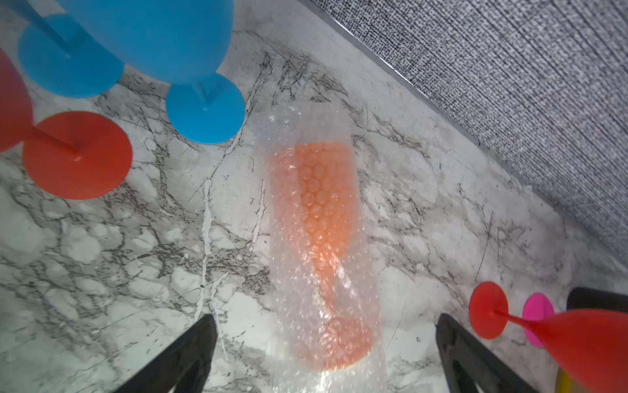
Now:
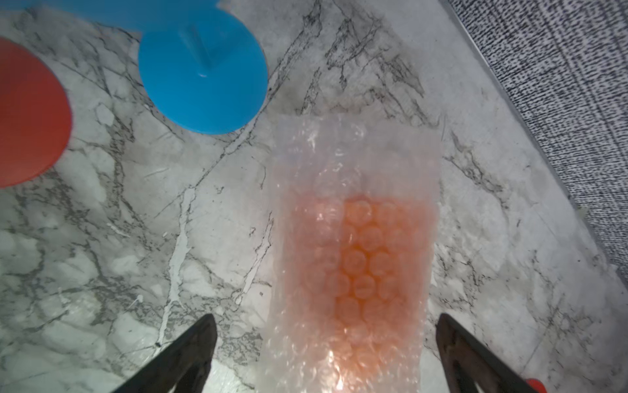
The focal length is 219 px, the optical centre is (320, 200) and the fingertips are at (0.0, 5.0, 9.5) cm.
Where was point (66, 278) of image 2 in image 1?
[139, 248]
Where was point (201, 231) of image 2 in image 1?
[219, 205]
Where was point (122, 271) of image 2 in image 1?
[172, 239]
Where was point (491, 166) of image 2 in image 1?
[408, 131]
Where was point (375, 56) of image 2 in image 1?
[309, 78]
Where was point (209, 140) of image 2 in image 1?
[214, 148]
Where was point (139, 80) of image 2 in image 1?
[168, 120]
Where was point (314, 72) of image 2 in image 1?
[273, 95]
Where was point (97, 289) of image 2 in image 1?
[158, 253]
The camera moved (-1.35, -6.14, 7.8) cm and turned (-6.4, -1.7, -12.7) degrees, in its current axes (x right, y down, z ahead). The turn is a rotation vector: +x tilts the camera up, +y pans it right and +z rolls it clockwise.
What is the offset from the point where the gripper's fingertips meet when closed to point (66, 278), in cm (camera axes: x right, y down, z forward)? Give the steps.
Same point in image 1: (139, 248)
Lens distortion: small
With the camera's turn undone = (139, 248) rotated by (6.4, 1.7, 12.7) degrees = (148, 184)
Parallax in y = 184 − 278 = -94 px
Pixels from centre = 184 − 200 = -16 px
Depth = (focal length × move down − pixels from centre × move ahead) / parallax = (219 × (-6.14) − (-16) × 7.8) / (-94) = (-1344.66 − (-124.8)) / (-94) = -1219.86 / (-94) = 13.0 cm
Right of the camera ≈ -15.1 cm
Down from the camera ≈ 4.3 cm
From the fingertips = (right, down, depth) − fingertips = (-15.1, 4.3, 13.0) − (0.0, 5.0, 9.5) = (-15.1, -0.7, 3.5) cm
Is that point where the fingertips would close? no
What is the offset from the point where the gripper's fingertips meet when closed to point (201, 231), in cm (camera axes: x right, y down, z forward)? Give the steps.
Same point in image 1: (219, 205)
Lens distortion: small
With the camera's turn undone = (219, 205) rotated by (6.4, 1.7, 12.7) degrees = (230, 159)
Parallax in y = 159 − 231 = -72 px
Pixels from centre = 159 − 200 = -41 px
Depth = (focal length × move down − pixels from centre × move ahead) / parallax = (219 × (-6.14) − (-41) × 7.8) / (-72) = (-1344.66 − (-319.8)) / (-72) = -1024.86 / (-72) = 14.2 cm
Right of the camera = (x − centre x) × depth / focal length = (201 − 320) × 14.2 / 219 = -7.7 cm
Down from the camera = (y − centre y) × depth / focal length = (231 − 200) × 14.2 / 219 = 2.0 cm
From the fingertips = (right, down, depth) − fingertips = (-7.7, 2.0, 14.2) − (0.0, 5.0, 9.5) = (-7.7, -3.0, 4.7) cm
Is that point where the fingertips would close? no
